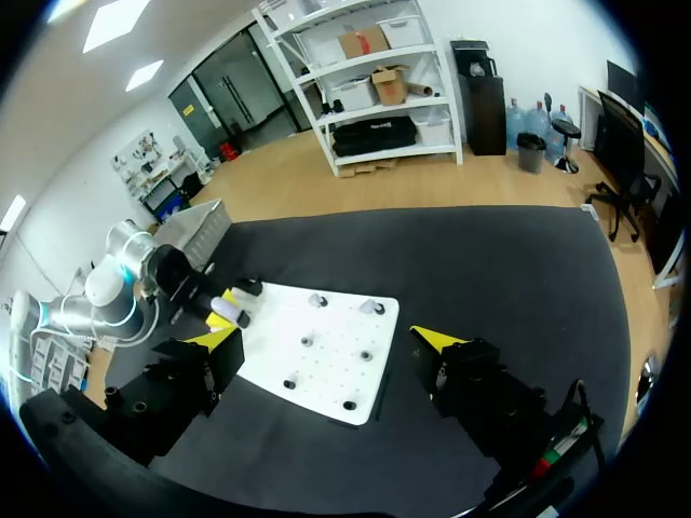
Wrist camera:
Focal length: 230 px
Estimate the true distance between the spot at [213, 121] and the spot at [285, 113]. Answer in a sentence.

The estimated distance from the spot at [285, 113] to the spot at [213, 121] is 1.70 meters.

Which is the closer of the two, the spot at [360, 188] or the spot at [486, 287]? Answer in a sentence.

Of the spot at [486, 287] and the spot at [360, 188], the one nearer the lens is the spot at [486, 287].

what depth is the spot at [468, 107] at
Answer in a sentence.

The camera depth at the spot at [468, 107] is 1.40 meters.

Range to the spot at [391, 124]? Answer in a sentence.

The spot at [391, 124] sits 1.73 meters from the camera.

